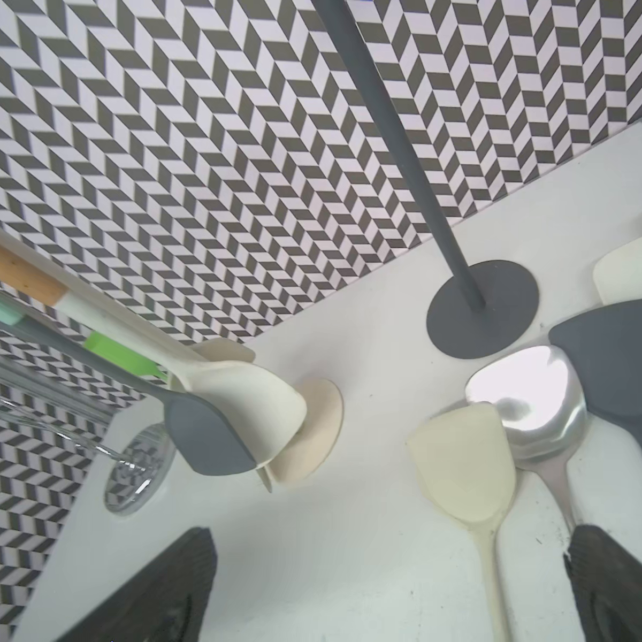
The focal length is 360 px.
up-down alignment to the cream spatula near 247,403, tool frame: Down 152 mm
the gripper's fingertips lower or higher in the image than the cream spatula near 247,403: Lower
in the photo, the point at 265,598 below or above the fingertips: Below
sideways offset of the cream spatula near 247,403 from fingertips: Left 125 mm
